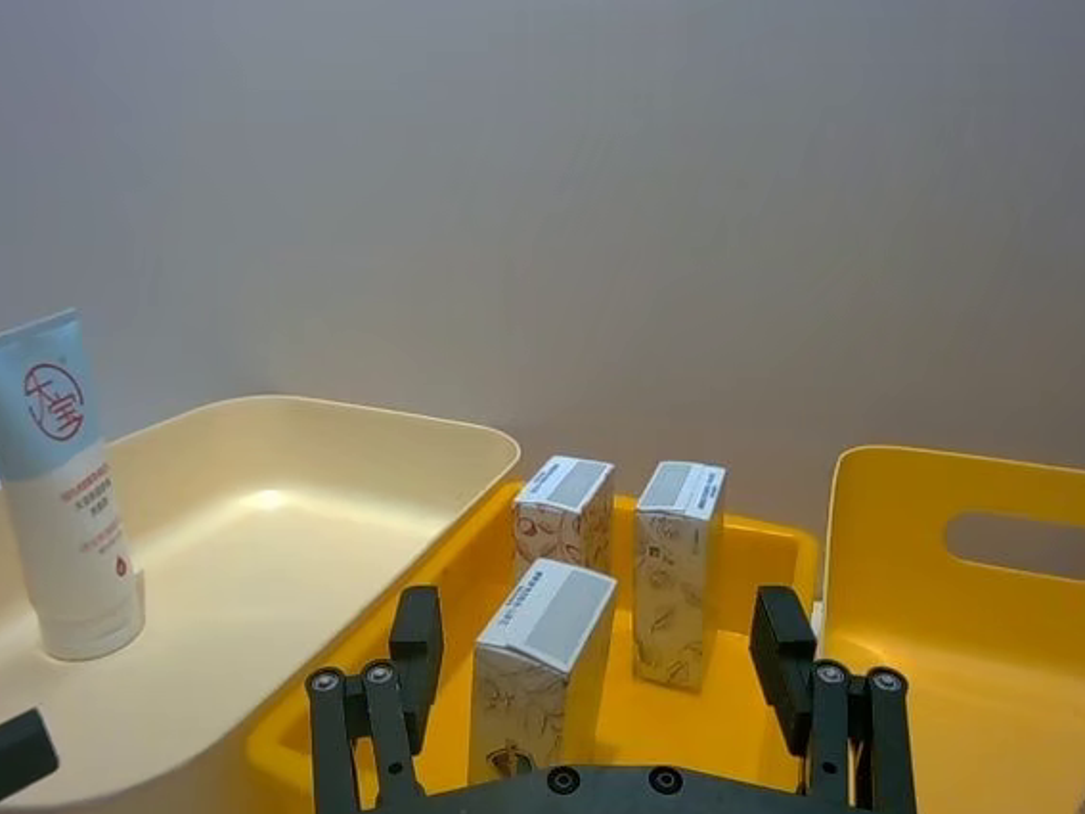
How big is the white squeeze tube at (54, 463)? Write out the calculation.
True span ~ 17.3 cm
Opposite edges: (18, 330), (106, 654)
Apparent span = sqrt((106 - 18)**2 + (654 - 330)**2) = 336 px
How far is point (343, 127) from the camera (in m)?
0.47
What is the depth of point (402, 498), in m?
0.54
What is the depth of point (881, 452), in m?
0.39
